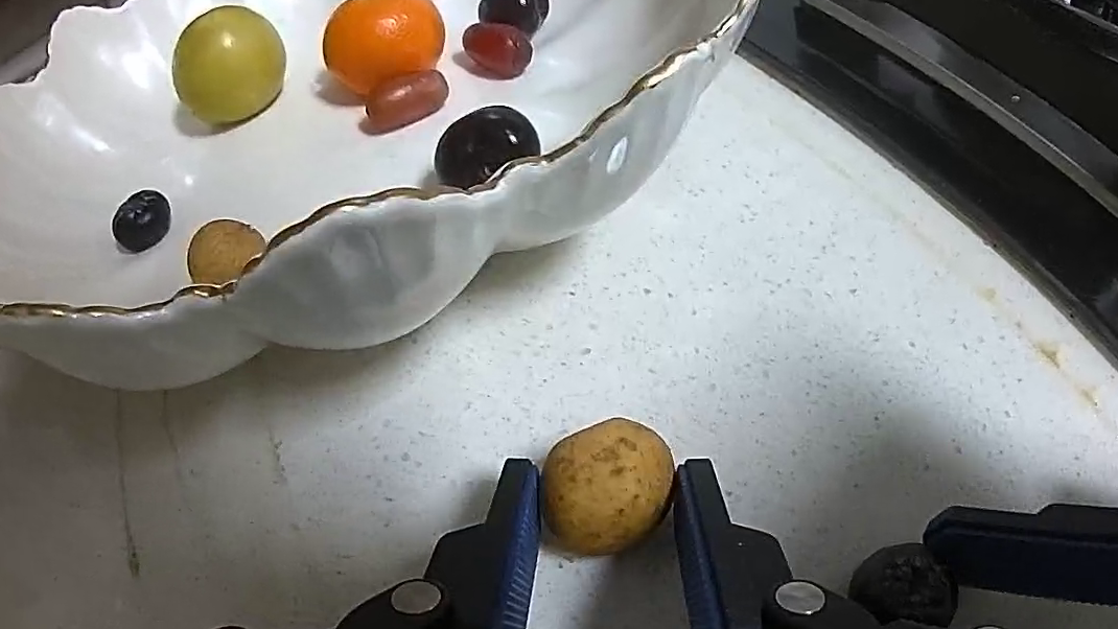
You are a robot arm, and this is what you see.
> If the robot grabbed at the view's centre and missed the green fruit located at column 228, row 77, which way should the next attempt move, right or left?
left
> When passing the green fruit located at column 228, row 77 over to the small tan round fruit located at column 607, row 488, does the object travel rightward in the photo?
yes
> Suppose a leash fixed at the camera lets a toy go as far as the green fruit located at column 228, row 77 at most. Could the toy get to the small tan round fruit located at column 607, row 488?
yes
